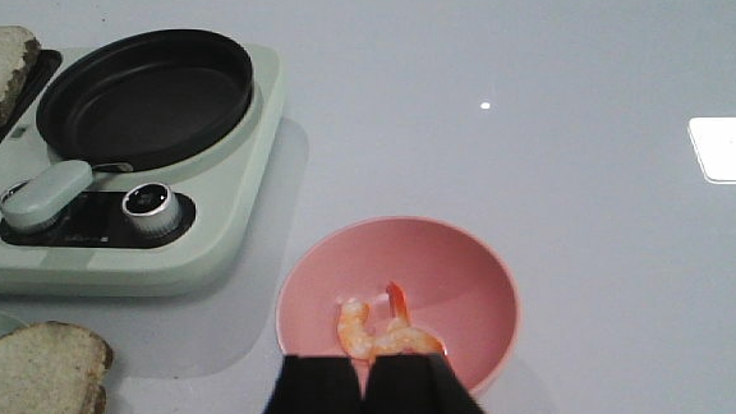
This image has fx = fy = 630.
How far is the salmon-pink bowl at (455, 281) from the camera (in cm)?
35.7
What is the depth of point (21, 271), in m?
0.403
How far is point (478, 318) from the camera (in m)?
0.368
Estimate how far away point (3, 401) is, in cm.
36.7
